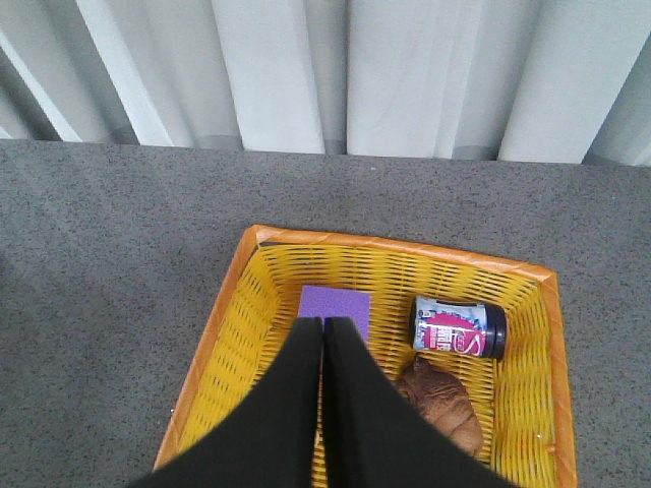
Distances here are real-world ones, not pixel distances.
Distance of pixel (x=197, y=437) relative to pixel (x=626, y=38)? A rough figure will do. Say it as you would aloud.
Forty-nine centimetres
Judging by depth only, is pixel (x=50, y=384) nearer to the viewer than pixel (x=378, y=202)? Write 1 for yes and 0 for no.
1
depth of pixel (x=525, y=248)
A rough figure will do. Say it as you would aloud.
Fifty-three centimetres
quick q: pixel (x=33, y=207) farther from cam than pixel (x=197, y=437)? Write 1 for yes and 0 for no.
1
